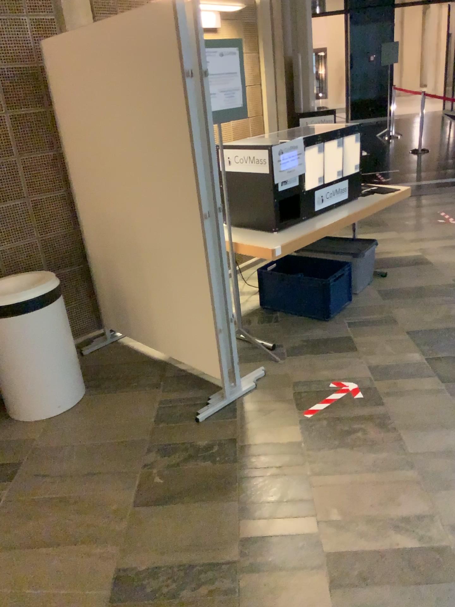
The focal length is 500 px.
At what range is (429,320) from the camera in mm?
3324

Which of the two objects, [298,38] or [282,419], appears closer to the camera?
[282,419]

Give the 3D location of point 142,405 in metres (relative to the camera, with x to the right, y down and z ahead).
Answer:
(-0.47, 0.61, 2.82)

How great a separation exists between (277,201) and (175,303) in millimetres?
914

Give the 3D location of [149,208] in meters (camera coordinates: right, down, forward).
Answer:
(-0.40, -0.46, 2.63)

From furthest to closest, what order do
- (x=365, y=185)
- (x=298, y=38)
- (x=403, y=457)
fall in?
(x=298, y=38) → (x=365, y=185) → (x=403, y=457)

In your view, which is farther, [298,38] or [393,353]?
[298,38]

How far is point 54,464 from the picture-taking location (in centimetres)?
241

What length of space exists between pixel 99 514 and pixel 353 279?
103 inches

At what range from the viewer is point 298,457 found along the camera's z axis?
2.28 metres

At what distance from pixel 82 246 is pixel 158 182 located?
45.4 inches

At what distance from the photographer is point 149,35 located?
7.09 feet

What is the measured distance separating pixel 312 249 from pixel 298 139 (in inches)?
41.4

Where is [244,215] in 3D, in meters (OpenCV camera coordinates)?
(0.11, -0.51, 3.17)

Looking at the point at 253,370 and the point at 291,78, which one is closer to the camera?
the point at 253,370

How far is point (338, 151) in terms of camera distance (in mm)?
3469

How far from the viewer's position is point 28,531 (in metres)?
2.05

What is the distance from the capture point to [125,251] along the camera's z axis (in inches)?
117

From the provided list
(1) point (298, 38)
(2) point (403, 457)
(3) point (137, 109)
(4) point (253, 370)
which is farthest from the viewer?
(1) point (298, 38)

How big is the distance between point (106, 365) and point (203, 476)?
4.32ft

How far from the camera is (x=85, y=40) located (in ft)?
8.35

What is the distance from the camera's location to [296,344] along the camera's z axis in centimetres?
329

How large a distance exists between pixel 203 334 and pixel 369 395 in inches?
36.9
